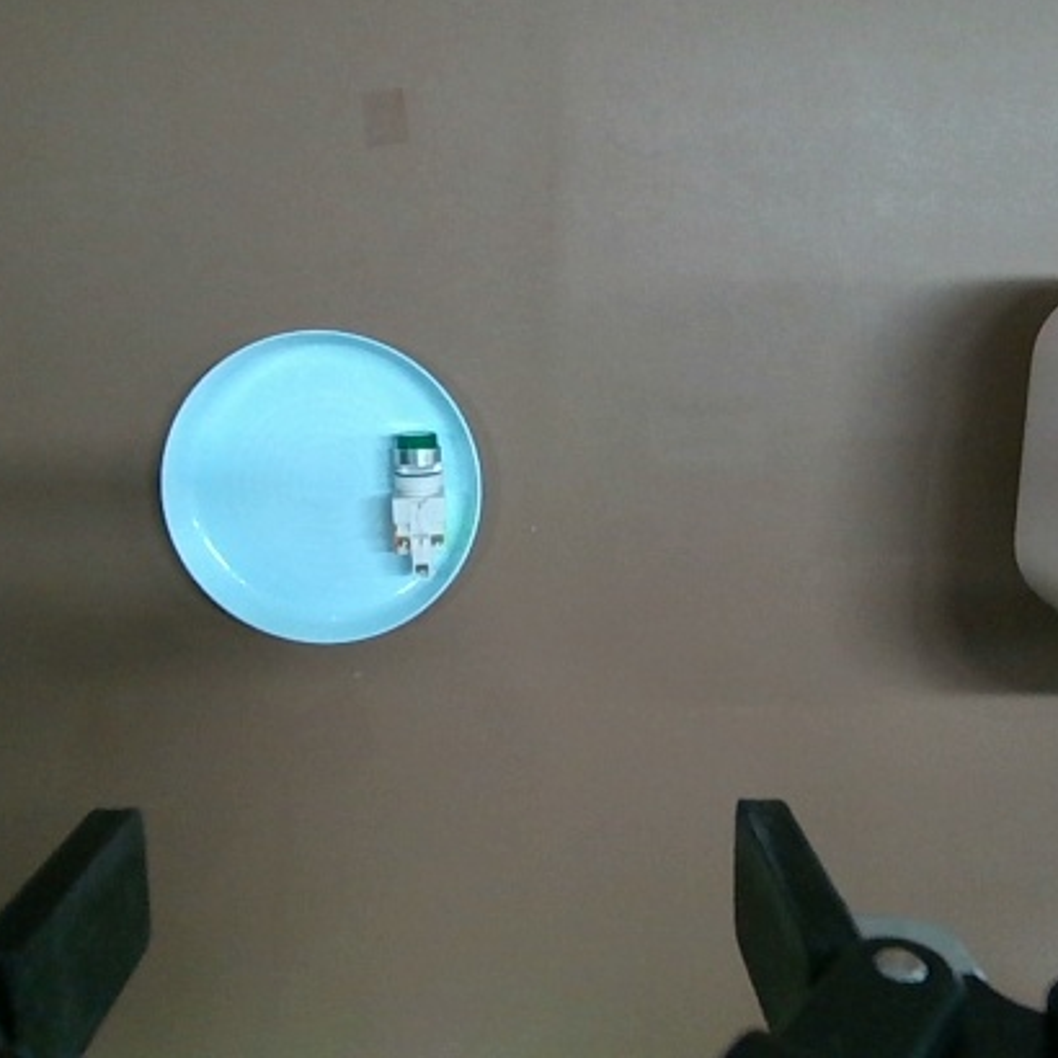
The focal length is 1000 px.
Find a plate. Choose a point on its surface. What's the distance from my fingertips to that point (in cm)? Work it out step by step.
Where the fingertips would meet: at (446, 827), depth ~ 16.4 cm
Plate: at (256, 517), depth ~ 59.3 cm
Forward = object depth - fingertip depth = 59.3 - 16.4 = 42.9 cm
Right of the fingertips ~ -13.9 cm
Down from the fingertips ~ -2.2 cm
Distance = sqrt(forward**2 + right**2 + down**2) = sqrt(42.9**2 + (-13.9)**2 + (-2.2)**2) = 45.1 cm
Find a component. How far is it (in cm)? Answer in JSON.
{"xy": [416, 514], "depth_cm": 56.4}
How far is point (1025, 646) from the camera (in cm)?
62.1
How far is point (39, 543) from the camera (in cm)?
59.7
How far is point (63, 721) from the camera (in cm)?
61.4
